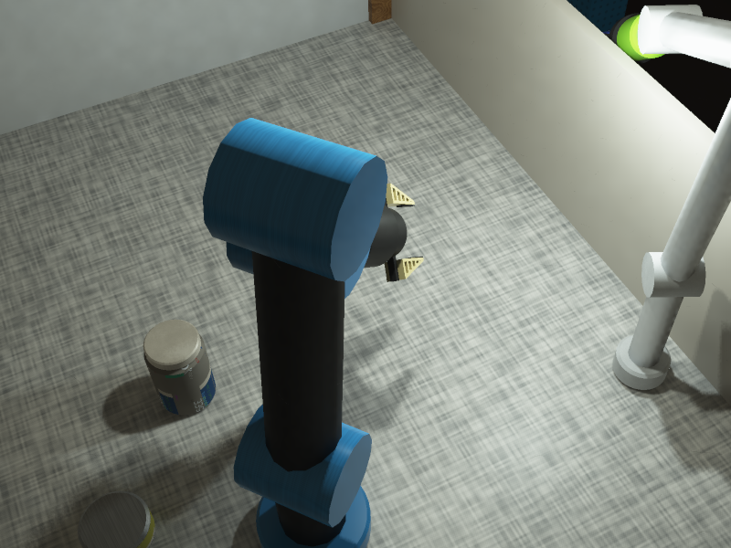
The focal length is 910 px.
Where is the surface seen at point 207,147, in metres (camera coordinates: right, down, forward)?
(-0.265, -0.213, 1.535)

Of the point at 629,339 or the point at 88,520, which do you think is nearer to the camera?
the point at 88,520

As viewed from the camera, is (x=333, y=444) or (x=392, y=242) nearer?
(x=333, y=444)

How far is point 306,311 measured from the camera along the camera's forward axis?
0.761 metres

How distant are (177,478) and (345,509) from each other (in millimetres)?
275

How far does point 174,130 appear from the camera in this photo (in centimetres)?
156.5

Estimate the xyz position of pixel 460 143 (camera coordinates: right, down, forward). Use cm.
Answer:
(16.0, -21.8, 152.2)

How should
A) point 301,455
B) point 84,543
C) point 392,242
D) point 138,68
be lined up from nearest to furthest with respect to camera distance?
point 301,455
point 392,242
point 84,543
point 138,68

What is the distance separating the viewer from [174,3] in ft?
5.063

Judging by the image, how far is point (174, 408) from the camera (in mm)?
1185

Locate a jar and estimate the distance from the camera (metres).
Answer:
(179,366), 1.118 metres

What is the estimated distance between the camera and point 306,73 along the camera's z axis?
1.654m

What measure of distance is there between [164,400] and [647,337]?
62.0 cm

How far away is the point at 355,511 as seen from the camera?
1070 millimetres

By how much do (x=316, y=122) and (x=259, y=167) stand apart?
89.9 centimetres

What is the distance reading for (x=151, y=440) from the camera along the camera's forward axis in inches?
46.39

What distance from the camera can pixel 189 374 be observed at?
1.133 m

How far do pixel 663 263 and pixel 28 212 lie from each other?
0.970 m
